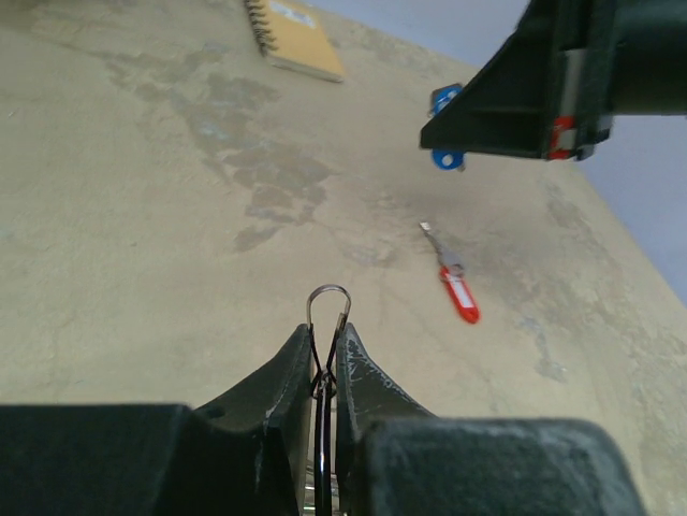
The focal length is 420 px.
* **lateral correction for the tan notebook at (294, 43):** left
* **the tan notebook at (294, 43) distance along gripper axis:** 0.33 meters
